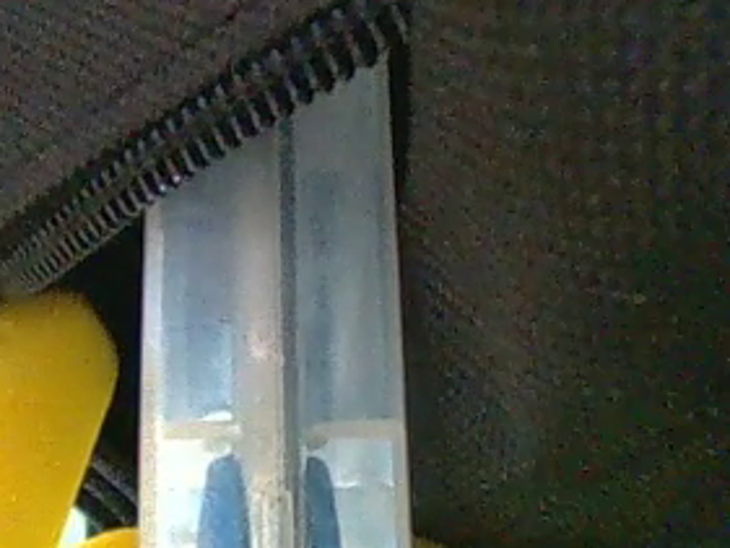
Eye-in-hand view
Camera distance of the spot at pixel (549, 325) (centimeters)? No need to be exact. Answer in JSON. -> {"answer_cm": 7}
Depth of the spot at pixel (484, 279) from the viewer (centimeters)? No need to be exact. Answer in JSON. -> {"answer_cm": 7}
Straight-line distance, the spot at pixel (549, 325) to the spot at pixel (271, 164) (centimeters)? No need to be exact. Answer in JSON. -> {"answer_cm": 2}
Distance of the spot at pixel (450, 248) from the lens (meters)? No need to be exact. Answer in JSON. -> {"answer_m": 0.07}
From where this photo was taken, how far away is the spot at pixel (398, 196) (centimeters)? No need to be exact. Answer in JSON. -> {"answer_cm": 7}
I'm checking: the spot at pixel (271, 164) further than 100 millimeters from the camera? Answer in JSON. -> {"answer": false}
